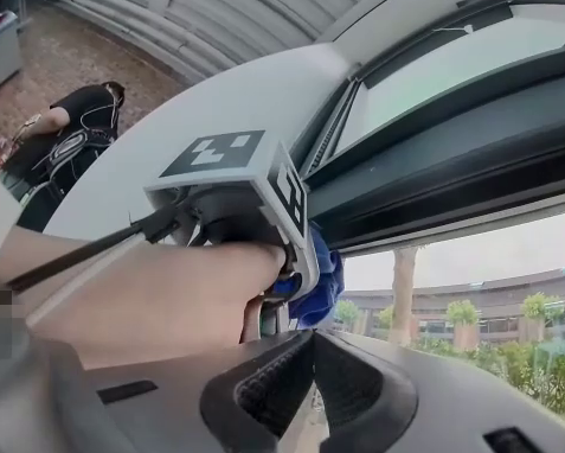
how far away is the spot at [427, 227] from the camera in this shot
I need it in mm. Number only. 143
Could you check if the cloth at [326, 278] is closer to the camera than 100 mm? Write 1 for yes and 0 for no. 0
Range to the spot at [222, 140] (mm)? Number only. 126
